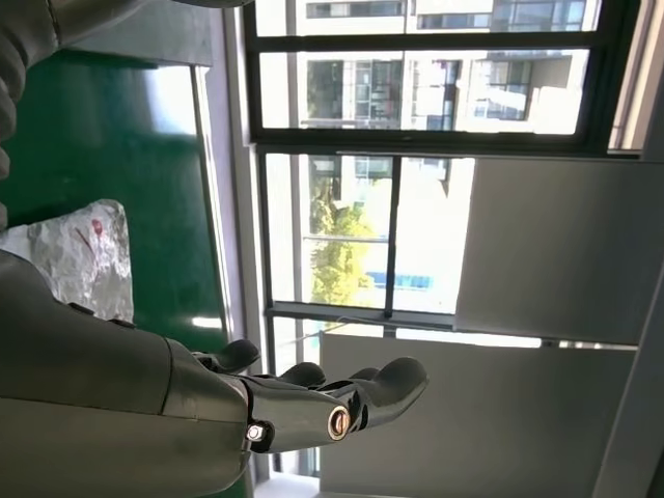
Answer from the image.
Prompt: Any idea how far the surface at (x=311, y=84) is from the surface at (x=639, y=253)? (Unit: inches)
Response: Roughly 71.4 inches.

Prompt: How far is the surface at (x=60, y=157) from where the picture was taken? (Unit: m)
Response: 0.492 meters.

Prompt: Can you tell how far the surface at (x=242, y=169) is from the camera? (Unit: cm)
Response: It's about 241.0 centimeters away.

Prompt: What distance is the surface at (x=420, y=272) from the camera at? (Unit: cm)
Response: It's about 269.0 centimeters away.

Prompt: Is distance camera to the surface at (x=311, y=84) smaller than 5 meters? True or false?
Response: true

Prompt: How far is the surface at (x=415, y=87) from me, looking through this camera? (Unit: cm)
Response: Maybe 238.7 centimeters.

